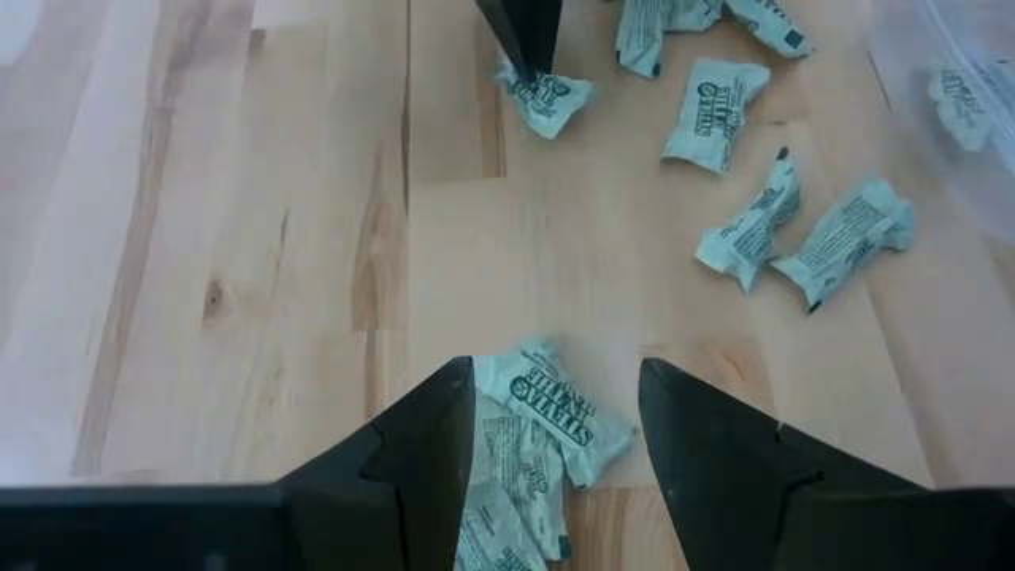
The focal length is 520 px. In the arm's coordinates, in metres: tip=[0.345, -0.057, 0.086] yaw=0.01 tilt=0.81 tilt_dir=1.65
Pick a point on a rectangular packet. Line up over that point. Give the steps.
Rectangular packet: pixel (727, 84)
Spot straight below the gripper: (558, 438)
Gap right in the picture ≈ 0.077 m
Gap up in the picture ≈ 0.146 m
Picture right, in the arm's axes = (cos(yaw), sin(yaw)) = (cos(0.01), sin(0.01)) = (1.000, 0.010)
Picture up, in the arm's axes = (-sin(yaw), cos(yaw)) = (-0.010, 1.000)
Move = gap right × picture right + gap up × picture up = 0.077 × (1.000, 0.010) + 0.146 × (-0.010, 1.000) = (0.076, 0.147) m
Target = tip + move = (0.345, -0.057) + (0.076, 0.147) = (0.421, 0.090) m
Length of the move = √(0.076² + 0.147²) = 0.165 m
Lined up before the move (within 0.02 m)? 0.165 ≥ 0.02, so no
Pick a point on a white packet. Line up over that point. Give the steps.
White packet: pixel (524, 379)
Spot straight below the gripper: (558, 438)
Gap right in the picture ≈ -0.012 m
Gap up in the picture ≈ 0.021 m
Picture right, in the arm's axes = (cos(yaw), sin(yaw)) = (cos(0.01), sin(0.01)) = (1.000, 0.010)
Picture up, in the arm's axes = (-sin(yaw), cos(yaw)) = (-0.010, 1.000)
Move = gap right × picture right + gap up × picture up = -0.012 × (1.000, 0.010) + 0.021 × (-0.010, 1.000) = (-0.012, 0.021) m
Target = tip + move = (0.345, -0.057) + (-0.012, 0.021) = (0.333, -0.036) m
Length of the move = √((-0.012)² + 0.021²) = 0.024 m
Lined up before the move (within 0.02 m)? 0.024 ≥ 0.02, so no
